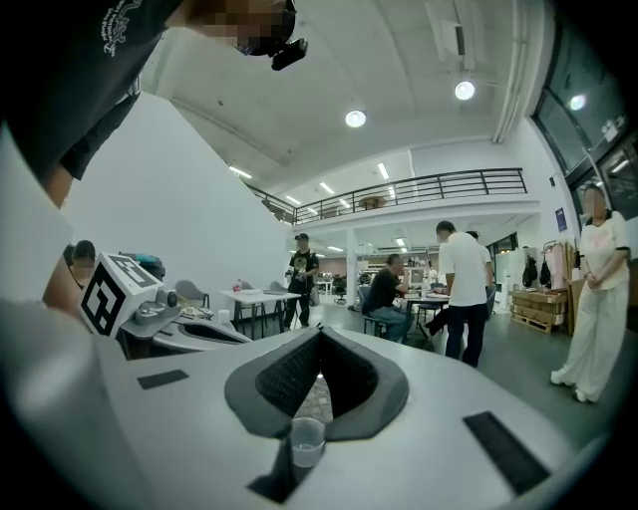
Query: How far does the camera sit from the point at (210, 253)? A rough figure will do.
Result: 2.1 m.
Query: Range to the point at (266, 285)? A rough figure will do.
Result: 3.0 m.
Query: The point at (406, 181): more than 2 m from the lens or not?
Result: Yes.
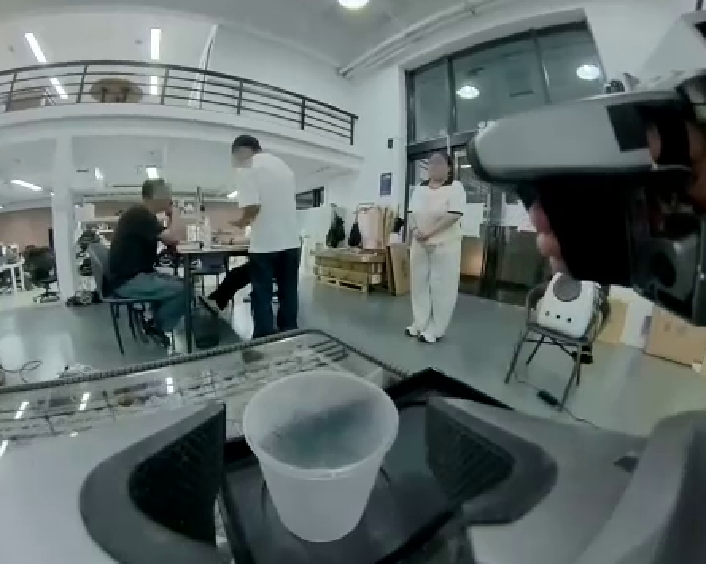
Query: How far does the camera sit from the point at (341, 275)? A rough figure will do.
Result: 3.9 m.
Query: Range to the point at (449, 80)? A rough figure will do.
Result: 3.6 m.
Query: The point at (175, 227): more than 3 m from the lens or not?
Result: No.
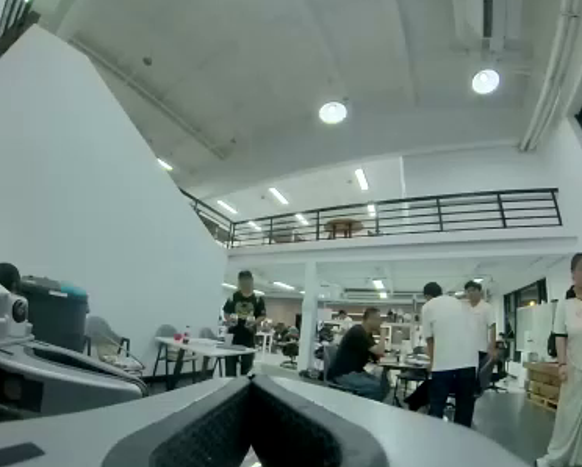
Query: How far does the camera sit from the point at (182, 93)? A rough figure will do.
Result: 5.1 m.
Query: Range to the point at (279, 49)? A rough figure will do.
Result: 4.2 m.
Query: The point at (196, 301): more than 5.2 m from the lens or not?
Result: No.
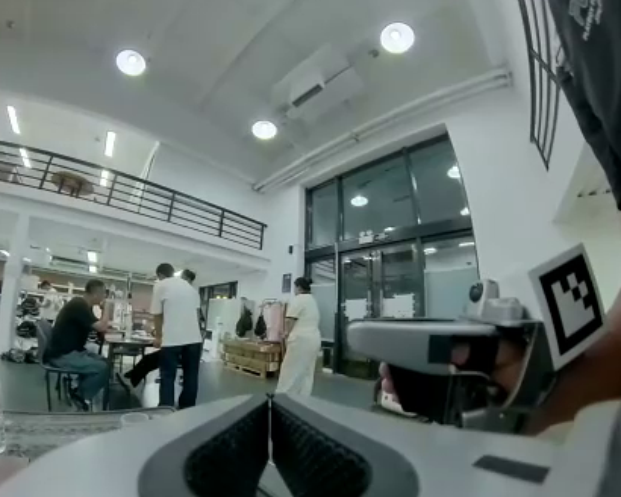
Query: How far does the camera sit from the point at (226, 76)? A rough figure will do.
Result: 4.2 m.
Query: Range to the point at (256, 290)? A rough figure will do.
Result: 5.8 m.
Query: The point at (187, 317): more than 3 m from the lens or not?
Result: No.
